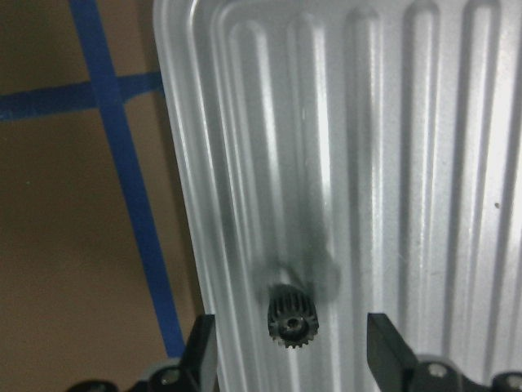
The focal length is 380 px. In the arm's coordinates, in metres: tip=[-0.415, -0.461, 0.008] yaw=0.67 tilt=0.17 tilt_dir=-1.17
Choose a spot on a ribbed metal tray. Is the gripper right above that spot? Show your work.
Ribbed metal tray: at (425, 163)
Where the gripper would land: (290, 328)
Gap right in the picture ≈ 0.054 m
Gap up in the picture ≈ 0.070 m
Picture right, in the arm's axes = (cos(yaw), sin(yaw)) = (cos(0.67), sin(0.67)) = (0.784, 0.621)
Picture up, in the arm's axes = (-sin(yaw), cos(yaw)) = (-0.621, 0.784)
Move = gap right * picture right + gap up * picture up = 0.054 * (0.784, 0.621) + 0.070 * (-0.621, 0.784) = (-0.001, 0.088) m
New position = tip + move = (-0.415, -0.461) + (-0.001, 0.088) = (-0.416, -0.373) m
Distance to move = sqrt((-0.001)^2 + 0.088^2) = 0.088 m
Lined up (within 0.02 m)? 0.088 >= 0.02, so no
